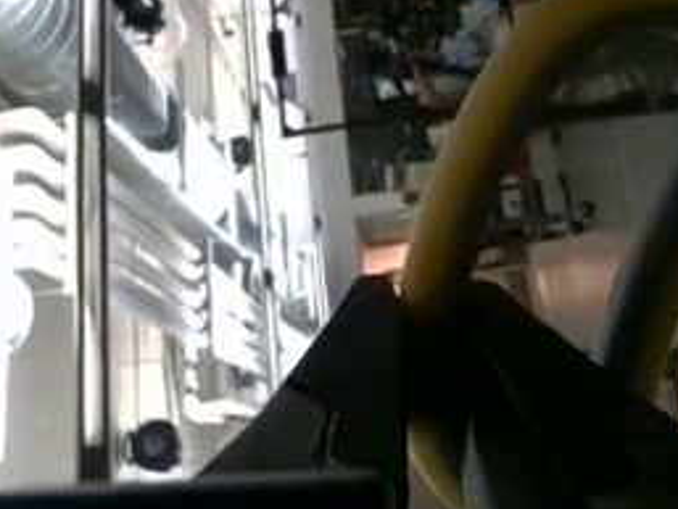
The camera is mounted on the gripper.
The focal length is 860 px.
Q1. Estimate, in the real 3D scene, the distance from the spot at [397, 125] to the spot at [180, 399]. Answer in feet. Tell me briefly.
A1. About 6.2 ft apart.

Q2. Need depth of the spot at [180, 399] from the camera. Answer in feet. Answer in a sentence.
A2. It's about 14.9 ft away.

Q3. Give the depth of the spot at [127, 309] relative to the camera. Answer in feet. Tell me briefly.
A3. 13.6 ft from the camera.

